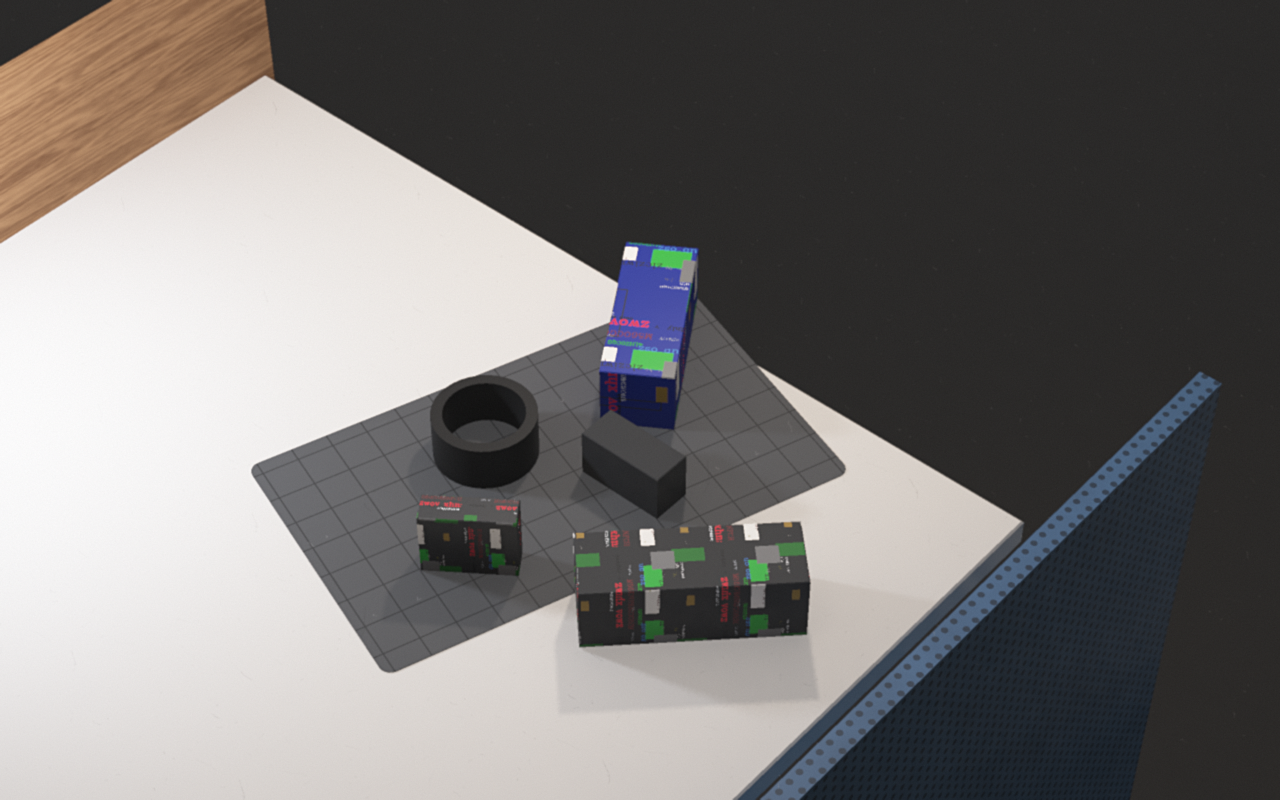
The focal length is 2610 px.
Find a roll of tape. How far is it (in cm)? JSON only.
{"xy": [482, 406], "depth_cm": 239.3}
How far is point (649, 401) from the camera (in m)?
2.38
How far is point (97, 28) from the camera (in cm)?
254.3
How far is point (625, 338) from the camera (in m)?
2.39
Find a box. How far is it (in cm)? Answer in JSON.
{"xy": [649, 334], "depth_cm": 239.0}
